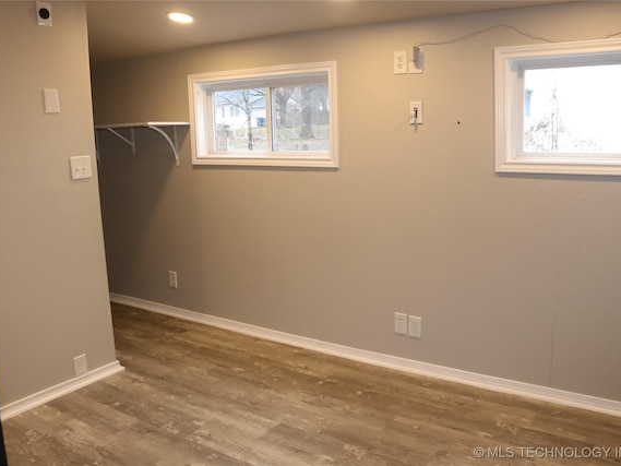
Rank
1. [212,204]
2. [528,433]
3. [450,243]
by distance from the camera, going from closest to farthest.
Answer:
1. [528,433]
2. [450,243]
3. [212,204]

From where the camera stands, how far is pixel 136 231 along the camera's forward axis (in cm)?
457

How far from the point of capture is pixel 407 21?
299cm

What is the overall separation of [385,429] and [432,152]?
146 centimetres

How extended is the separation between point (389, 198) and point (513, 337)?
103 cm

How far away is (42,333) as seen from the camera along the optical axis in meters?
2.96

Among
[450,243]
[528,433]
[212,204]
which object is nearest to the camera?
[528,433]

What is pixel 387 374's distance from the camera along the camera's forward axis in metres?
3.24

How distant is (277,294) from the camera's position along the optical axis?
3.81 m

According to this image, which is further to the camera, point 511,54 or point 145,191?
point 145,191

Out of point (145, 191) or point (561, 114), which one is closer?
point (561, 114)

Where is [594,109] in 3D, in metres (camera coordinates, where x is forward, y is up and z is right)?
(2.71, 0.61, 1.40)

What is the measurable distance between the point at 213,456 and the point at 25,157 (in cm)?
171

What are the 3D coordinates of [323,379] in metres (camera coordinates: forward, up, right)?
(3.21, -0.85, 0.08)

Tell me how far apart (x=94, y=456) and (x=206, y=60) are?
2573mm

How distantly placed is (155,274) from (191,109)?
1.39 metres

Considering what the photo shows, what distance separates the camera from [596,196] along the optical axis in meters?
2.63

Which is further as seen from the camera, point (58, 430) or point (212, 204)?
point (212, 204)

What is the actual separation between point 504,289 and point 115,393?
7.21ft

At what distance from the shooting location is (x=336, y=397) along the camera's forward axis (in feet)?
9.75

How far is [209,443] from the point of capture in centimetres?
256

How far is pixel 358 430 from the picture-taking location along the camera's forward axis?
104 inches

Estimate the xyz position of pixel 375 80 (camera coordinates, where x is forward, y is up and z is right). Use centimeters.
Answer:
(315, 87, 37)
